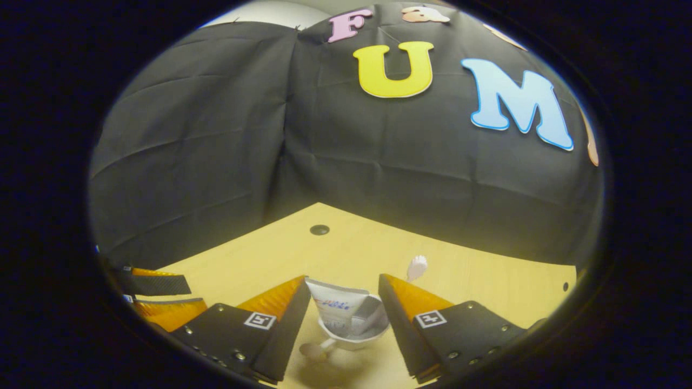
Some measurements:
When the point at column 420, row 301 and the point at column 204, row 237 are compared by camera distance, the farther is the point at column 204, row 237.
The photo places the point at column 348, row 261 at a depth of 35.5 centimetres.
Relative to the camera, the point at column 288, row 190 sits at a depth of 88.8 centimetres.
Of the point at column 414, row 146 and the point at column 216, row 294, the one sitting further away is the point at column 414, row 146.
